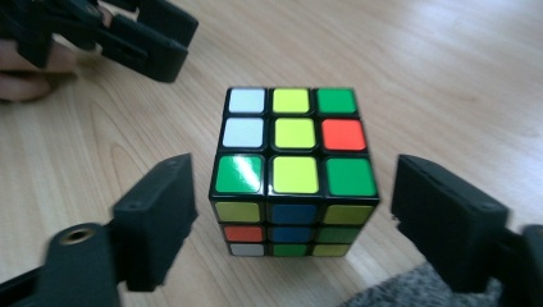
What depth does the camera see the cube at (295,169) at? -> about 9.3 centimeters
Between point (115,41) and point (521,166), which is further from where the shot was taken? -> point (521,166)
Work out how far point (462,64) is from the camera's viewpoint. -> about 22.7 centimeters
